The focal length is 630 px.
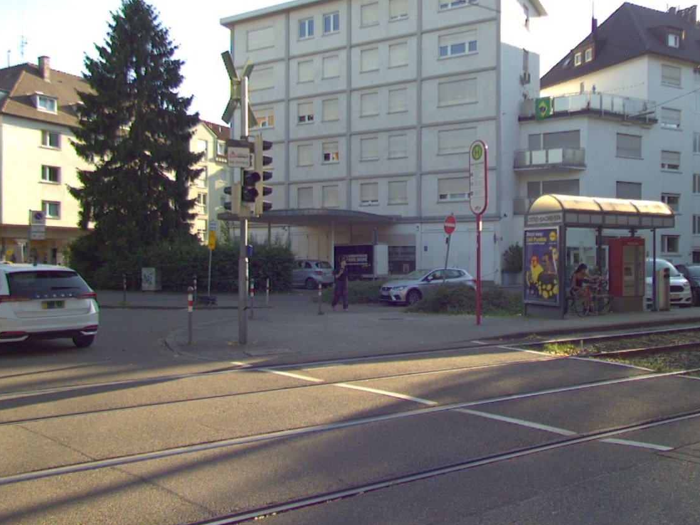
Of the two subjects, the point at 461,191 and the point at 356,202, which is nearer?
the point at 461,191

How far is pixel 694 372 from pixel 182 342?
844cm

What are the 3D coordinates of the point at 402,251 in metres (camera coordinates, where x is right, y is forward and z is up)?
(3.41, 40.25, 0.73)

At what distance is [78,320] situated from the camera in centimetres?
1027

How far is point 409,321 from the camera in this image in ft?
52.1

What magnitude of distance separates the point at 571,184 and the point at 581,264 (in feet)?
76.7

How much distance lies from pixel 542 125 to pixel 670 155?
9543mm

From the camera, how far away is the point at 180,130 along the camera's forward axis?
33000 mm

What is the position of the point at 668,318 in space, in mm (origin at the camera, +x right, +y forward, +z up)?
(7666, 14717, -1303)

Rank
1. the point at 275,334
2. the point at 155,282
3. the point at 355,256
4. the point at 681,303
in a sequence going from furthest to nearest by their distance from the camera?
the point at 355,256 → the point at 155,282 → the point at 681,303 → the point at 275,334

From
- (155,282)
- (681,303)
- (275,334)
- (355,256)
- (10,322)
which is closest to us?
(10,322)

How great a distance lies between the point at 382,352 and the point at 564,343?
3964mm

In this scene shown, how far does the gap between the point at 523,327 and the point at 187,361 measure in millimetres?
7009

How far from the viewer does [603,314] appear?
16.4 metres

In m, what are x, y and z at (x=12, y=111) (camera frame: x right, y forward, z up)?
(-26.09, 49.63, 11.35)

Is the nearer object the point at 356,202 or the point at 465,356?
the point at 465,356

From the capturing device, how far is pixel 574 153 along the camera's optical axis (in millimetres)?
37486

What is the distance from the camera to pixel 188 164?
33.0 m

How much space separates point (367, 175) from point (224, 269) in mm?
15687

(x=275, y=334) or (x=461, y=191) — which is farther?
(x=461, y=191)

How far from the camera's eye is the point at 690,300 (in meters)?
18.5

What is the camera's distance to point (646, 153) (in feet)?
130

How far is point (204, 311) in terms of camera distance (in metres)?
22.0
